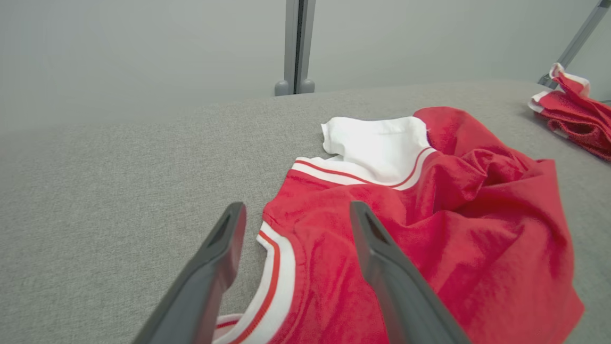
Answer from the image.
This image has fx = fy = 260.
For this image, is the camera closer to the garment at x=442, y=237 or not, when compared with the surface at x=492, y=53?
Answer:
yep
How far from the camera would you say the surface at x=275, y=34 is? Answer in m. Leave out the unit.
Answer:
0.624
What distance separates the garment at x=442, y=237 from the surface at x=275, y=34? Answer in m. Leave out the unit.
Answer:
0.600
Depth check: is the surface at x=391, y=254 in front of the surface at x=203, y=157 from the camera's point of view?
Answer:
yep
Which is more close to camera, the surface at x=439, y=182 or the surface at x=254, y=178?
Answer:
surface at x=439, y=182
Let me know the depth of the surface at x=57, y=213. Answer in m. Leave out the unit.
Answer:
0.214
